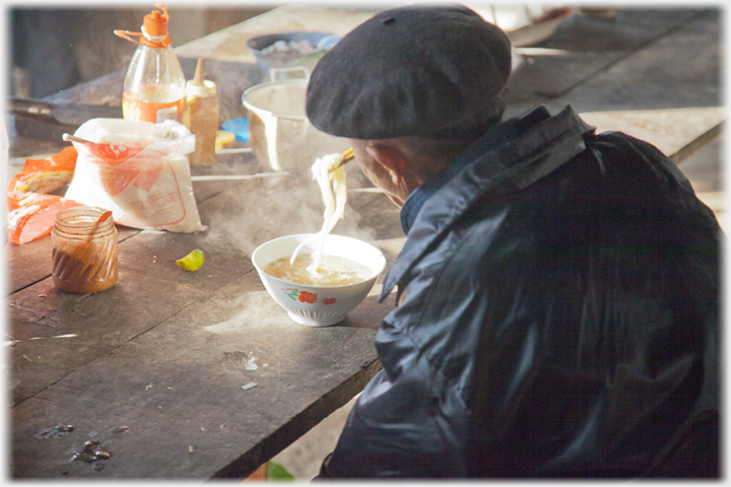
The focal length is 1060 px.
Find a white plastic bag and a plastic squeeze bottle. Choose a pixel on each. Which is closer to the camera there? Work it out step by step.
White plastic bag: at (137, 174), depth ≈ 154.2 cm
Plastic squeeze bottle: at (201, 117), depth ≈ 176.0 cm
Comparison: 154.2 < 176.0
Closer: white plastic bag
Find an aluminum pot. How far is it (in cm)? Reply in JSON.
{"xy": [285, 126], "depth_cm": 173.3}
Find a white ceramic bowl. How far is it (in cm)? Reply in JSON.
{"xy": [318, 296], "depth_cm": 133.3}
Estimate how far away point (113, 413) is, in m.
1.215
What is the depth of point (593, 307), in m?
1.107
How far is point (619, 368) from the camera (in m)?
1.113
